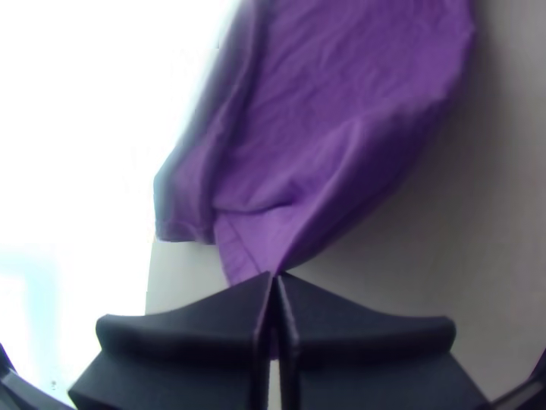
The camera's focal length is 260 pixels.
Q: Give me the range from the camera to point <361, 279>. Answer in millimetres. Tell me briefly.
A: The camera is separated from point <361, 279> by 188 mm.
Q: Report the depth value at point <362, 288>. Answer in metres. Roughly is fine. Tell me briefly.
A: The distance between the lens and point <362, 288> is 0.19 m.
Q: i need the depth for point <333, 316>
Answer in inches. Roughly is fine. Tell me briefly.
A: In this image, the depth of point <333, 316> is roughly 2 in.
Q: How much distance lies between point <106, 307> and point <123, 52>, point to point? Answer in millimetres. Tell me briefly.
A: Point <123, 52> lies at a distance from point <106, 307> of about 573 mm.
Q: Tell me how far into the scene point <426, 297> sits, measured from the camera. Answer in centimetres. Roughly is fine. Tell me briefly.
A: From the lens, point <426, 297> is about 15 cm away.
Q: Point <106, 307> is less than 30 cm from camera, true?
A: No.
